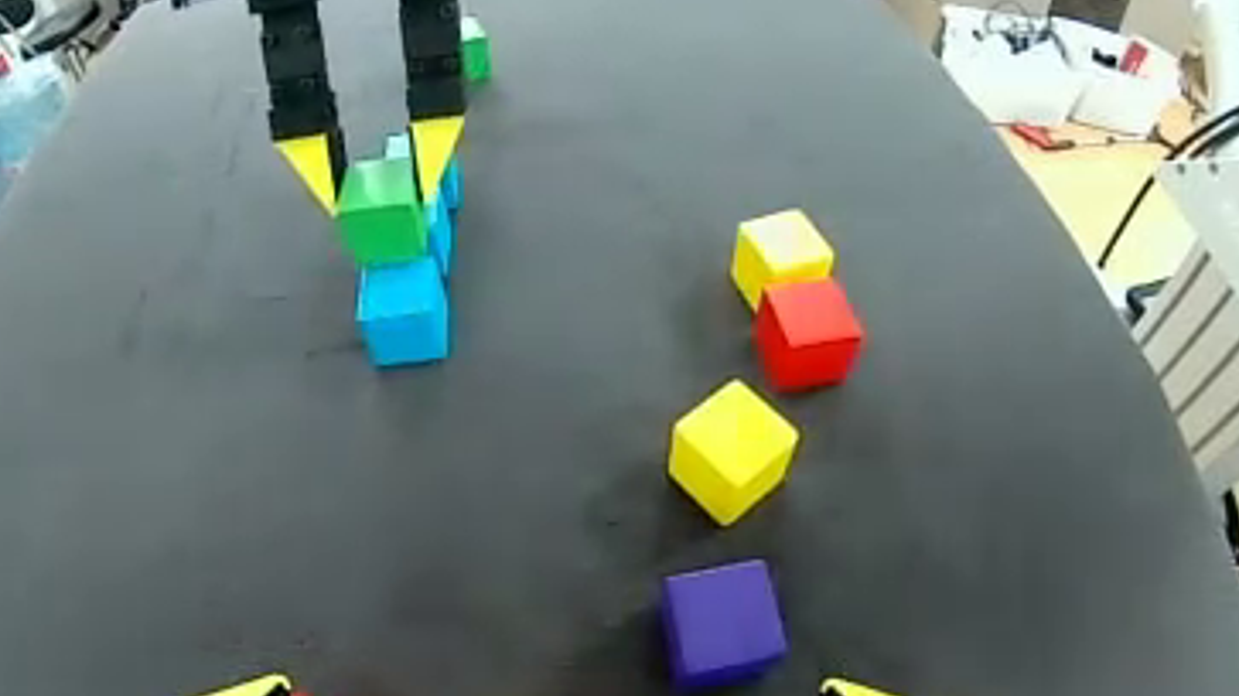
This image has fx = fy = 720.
Is the red cube @ column 810, row 329's pixel x-coordinate less than half the image width?
=> no
Reading the objects left to right like words in a sentence, does the red cube @ column 810, row 329 come before or after the green cube @ column 377, row 206?
=> after
Hooking the blue cube @ column 401, row 295 and towing it leftward across the picture would take it which way, away from the centre or toward the centre?
=> away from the centre
